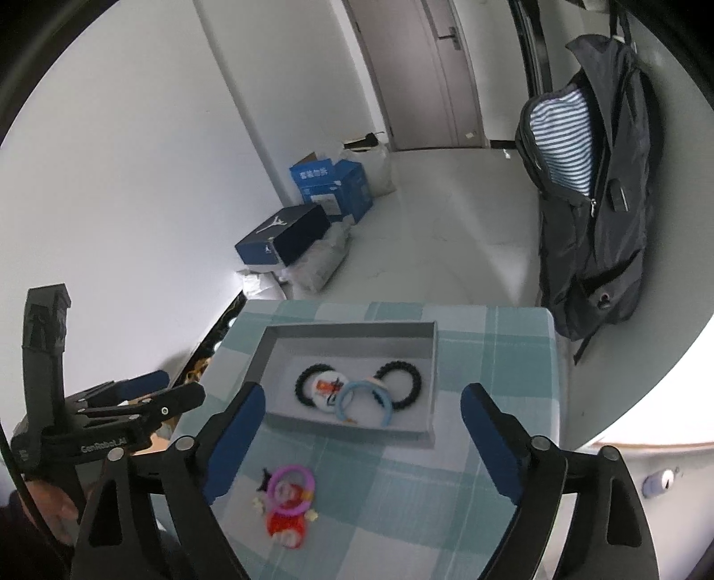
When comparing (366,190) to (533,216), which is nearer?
(533,216)

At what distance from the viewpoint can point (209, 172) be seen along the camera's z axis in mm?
900

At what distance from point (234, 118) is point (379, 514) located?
139.0 centimetres

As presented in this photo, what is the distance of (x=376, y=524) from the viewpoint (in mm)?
182

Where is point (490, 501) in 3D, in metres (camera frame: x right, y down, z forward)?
(0.103, 0.157, 0.166)

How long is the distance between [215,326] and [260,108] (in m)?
1.083

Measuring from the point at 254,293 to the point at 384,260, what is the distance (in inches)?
21.97

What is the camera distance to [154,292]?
0.793m

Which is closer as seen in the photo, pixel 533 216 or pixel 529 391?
pixel 529 391

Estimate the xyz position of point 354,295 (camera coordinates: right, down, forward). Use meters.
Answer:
(-0.038, -0.051, 1.026)

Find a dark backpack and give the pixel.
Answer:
[593,201]

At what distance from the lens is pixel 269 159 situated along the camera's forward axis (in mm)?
1175

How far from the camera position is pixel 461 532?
156mm

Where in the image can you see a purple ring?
(292, 488)

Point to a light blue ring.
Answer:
(363, 399)

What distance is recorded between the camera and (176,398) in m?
0.147

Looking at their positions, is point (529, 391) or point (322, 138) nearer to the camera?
point (529, 391)

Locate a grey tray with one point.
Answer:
(428, 383)

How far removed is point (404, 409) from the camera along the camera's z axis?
245mm

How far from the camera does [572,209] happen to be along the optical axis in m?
0.260

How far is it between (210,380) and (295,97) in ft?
5.197

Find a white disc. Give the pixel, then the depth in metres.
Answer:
(325, 387), 0.272 metres
